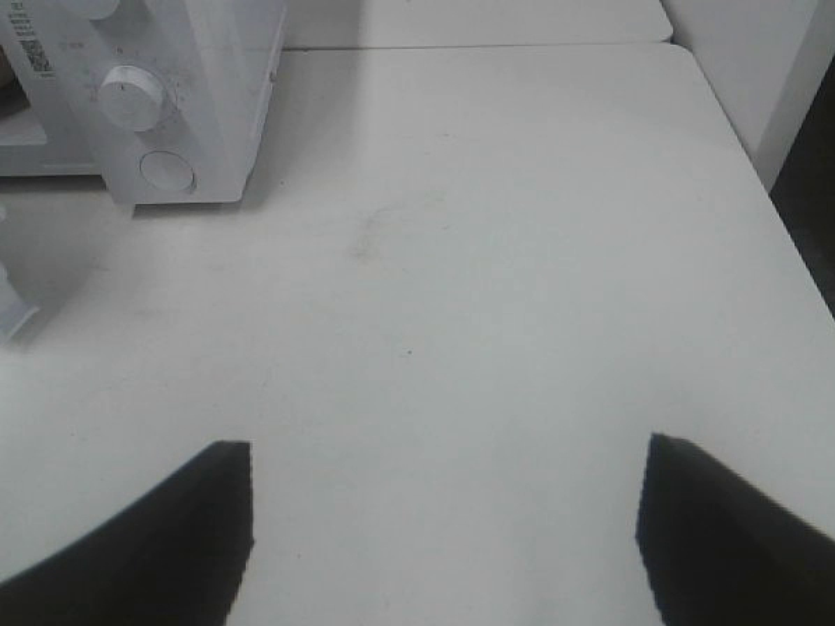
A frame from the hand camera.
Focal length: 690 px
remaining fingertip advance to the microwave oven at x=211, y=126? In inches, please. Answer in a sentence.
The approach-axis offset between the TCP and the microwave oven at x=211, y=126 is 14.9 in.
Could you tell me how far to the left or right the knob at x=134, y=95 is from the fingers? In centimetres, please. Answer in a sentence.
The left/right displacement of the knob at x=134, y=95 relative to the tool tip is 18.2 cm left.
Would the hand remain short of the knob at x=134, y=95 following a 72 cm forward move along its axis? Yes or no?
No.
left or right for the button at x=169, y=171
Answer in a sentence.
Horizontally, the button at x=169, y=171 is offset from the gripper to the left.
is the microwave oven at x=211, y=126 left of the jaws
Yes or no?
Yes.
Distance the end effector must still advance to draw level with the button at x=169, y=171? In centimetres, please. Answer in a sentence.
Depth-wise, along the approach, the button at x=169, y=171 lies in front of the fingers by 39.3 cm.
